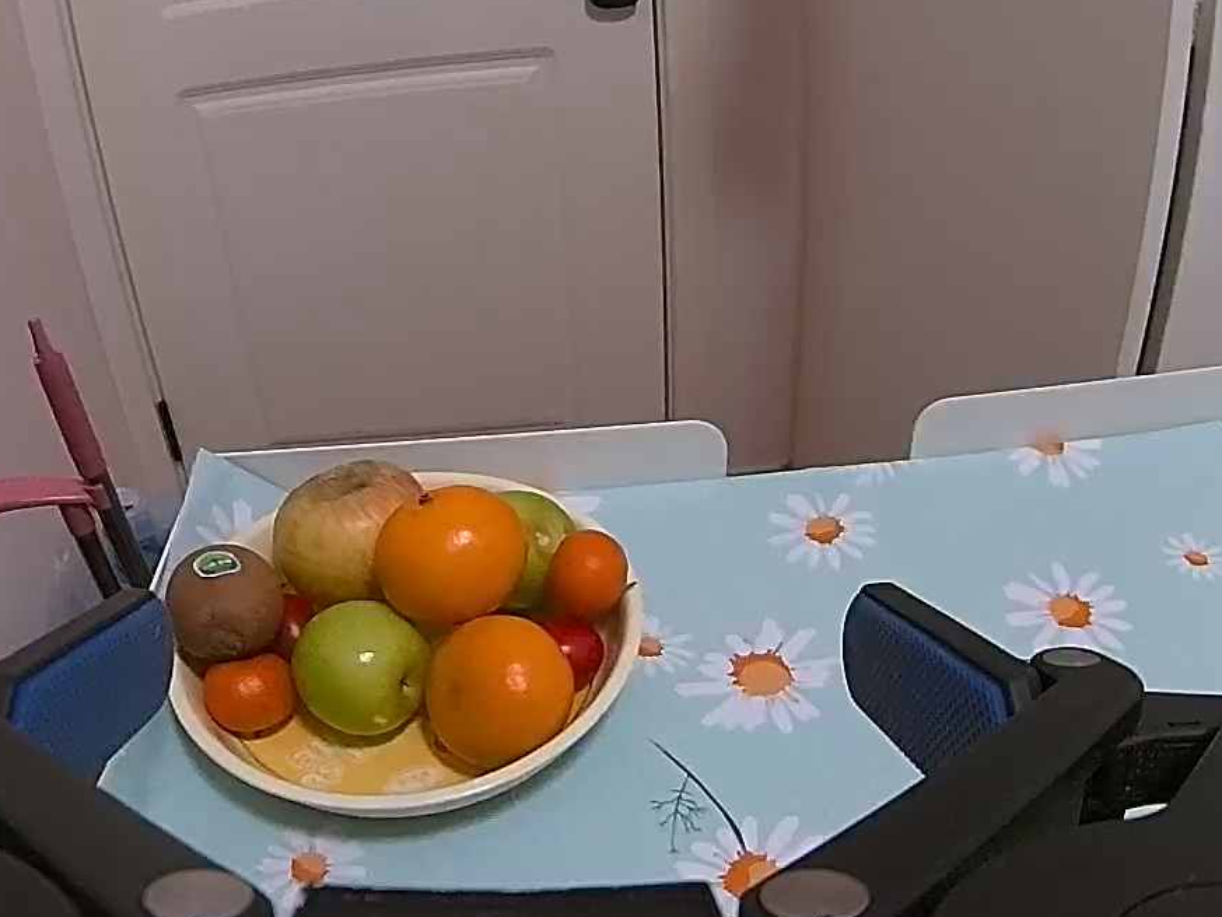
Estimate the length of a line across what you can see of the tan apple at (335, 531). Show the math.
Actual size ≈ 6.7 cm
Opposite edges: (304, 596), (371, 460)
Size in pixels = √((371 − 304)² + (596 − 460)²) = 152 px
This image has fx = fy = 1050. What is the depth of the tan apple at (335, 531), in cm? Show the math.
Distance from the camera = focal length × actual size / size in pixels = 1050 × 6.7 / 152 = 46.3 cm
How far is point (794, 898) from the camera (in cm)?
6.0
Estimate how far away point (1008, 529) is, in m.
0.482
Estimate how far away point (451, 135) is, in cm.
134.4
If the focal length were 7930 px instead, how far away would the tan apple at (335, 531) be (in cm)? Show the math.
Distance from the camera = focal length × actual size / size in pixels = 7930 × 6.7 / 152 = 349.5 cm
